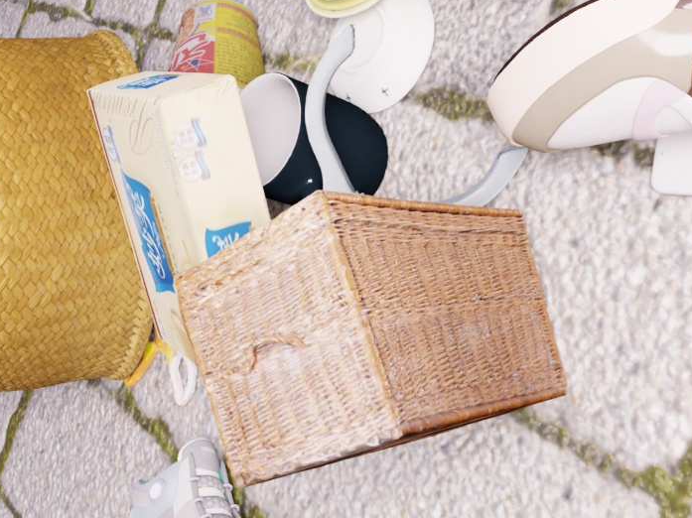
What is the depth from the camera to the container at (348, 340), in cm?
49.1
